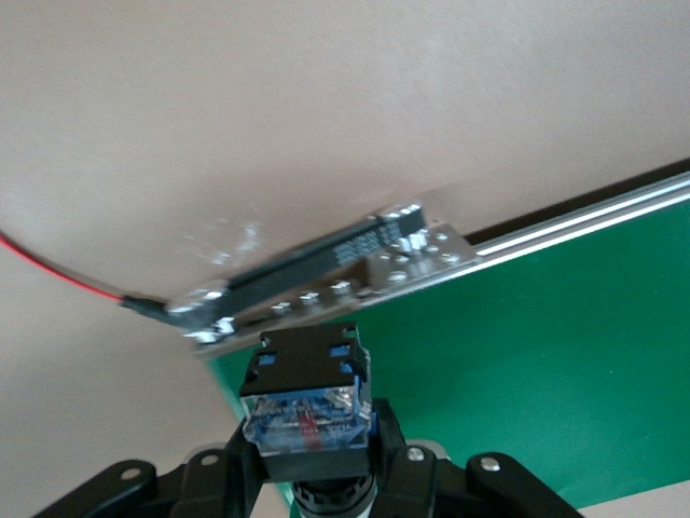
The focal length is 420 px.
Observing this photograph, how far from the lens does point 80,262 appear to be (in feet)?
0.800

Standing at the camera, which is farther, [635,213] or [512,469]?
[635,213]

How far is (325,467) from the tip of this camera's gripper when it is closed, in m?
0.044

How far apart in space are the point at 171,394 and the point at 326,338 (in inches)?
7.48

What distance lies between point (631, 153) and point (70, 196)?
31.1 centimetres

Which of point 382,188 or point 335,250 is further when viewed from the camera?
point 382,188

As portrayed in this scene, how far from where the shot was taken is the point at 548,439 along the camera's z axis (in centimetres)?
20.2

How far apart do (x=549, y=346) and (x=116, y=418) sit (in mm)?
272

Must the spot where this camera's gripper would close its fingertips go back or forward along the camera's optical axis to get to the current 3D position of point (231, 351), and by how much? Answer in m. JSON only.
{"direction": "forward", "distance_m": 0.023}

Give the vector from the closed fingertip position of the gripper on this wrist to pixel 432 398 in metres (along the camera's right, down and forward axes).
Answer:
(0.050, 0.001, 0.030)

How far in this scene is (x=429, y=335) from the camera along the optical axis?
0.184 metres

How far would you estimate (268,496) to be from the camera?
11.97 inches

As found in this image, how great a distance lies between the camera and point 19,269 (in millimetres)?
245

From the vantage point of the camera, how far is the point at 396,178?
23.0 centimetres

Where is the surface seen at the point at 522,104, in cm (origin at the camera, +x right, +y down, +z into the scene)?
(9.1, -8.4, 21.8)

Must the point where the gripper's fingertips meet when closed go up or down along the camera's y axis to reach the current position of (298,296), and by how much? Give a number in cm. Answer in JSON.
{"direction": "up", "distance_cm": 4.7}

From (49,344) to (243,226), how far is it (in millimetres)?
150

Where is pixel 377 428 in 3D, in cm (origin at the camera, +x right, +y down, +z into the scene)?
(0.9, 5.3, 13.4)

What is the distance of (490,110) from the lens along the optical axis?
0.219m

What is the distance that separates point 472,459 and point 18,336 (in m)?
0.281

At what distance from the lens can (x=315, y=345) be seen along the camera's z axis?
128 mm

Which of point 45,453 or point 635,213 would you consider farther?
point 45,453

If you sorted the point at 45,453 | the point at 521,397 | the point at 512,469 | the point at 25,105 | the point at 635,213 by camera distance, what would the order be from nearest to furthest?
the point at 512,469
the point at 635,213
the point at 521,397
the point at 25,105
the point at 45,453

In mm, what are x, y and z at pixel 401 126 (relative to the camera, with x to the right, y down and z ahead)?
(28, -73, 221)

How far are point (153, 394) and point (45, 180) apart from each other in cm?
14.5

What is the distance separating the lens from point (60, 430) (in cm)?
28.2

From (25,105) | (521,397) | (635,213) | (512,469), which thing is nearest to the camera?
(512,469)
